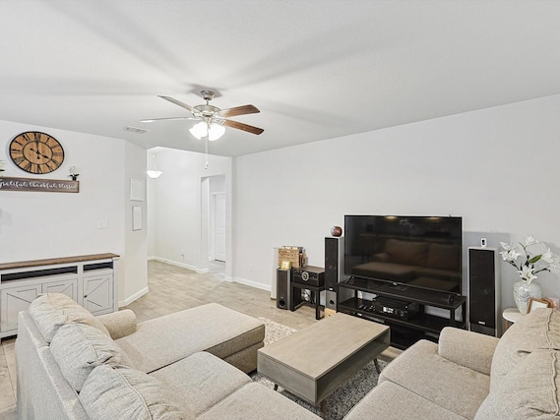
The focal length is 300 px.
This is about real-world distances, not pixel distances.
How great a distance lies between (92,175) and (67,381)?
3.71m

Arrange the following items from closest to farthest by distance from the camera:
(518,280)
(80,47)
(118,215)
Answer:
(80,47) < (518,280) < (118,215)

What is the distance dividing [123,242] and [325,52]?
4094 millimetres

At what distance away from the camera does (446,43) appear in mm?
1901

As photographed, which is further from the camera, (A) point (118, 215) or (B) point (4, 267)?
(A) point (118, 215)

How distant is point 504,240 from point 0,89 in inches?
195

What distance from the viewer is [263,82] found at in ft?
8.29

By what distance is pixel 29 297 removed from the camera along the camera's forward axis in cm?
359

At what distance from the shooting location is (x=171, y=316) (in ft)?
9.36

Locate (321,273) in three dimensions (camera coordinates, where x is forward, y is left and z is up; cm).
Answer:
(418, -58, -89)

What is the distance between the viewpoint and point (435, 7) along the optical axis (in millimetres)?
1567

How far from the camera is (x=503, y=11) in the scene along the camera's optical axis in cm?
158

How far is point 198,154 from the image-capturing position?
7.03 metres

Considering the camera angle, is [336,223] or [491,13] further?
[336,223]

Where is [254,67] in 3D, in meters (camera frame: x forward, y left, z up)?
(2.27, 0.19, 1.07)

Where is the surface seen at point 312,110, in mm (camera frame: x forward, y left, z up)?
(3221, -350, 1065)

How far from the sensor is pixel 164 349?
2.23 metres

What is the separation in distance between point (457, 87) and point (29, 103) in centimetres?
407

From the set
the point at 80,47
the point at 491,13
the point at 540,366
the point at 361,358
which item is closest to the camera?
the point at 540,366

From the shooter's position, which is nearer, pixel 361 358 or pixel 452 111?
pixel 361 358

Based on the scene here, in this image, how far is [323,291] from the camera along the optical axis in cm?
457

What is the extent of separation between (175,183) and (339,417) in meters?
6.93

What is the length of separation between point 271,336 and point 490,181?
294 cm
